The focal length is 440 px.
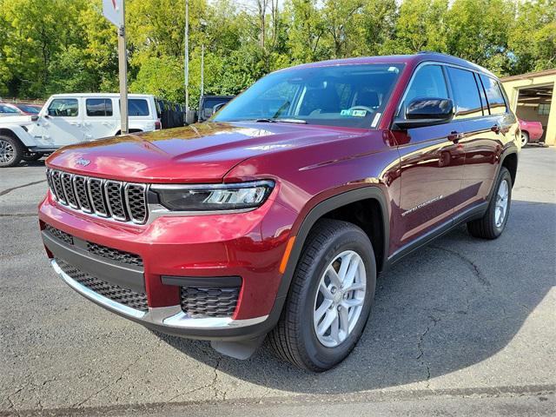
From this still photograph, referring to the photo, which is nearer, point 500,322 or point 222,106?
point 500,322

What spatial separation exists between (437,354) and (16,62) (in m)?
51.2

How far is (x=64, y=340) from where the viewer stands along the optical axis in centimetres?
275

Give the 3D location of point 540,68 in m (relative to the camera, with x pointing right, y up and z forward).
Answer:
(21.50, 11.48, 35.75)

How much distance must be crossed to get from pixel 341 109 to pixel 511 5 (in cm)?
4585

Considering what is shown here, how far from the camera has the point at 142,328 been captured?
2.94 metres

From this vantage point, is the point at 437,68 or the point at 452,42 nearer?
the point at 437,68

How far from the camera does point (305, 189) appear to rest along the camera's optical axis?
2.07 metres

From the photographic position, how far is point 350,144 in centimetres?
247

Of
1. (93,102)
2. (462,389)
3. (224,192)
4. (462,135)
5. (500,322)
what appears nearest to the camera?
(224,192)

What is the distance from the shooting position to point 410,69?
10.2 feet

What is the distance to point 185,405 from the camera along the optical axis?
2.18 meters

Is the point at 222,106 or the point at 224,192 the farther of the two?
the point at 222,106

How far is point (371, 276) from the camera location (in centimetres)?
263

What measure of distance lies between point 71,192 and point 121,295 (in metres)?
0.67

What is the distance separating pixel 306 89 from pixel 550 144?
23.6m

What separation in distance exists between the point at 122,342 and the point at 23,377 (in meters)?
0.55

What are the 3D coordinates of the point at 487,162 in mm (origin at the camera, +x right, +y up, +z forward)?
(2054, 447, 4277)

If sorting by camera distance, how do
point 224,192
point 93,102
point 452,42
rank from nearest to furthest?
point 224,192
point 93,102
point 452,42

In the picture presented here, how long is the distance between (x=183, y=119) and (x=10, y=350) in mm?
13100

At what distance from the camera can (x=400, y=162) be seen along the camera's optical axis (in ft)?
9.21

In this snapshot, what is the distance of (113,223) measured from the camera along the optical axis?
210cm

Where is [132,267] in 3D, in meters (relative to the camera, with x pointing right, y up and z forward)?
(-0.66, -0.27, 1.99)
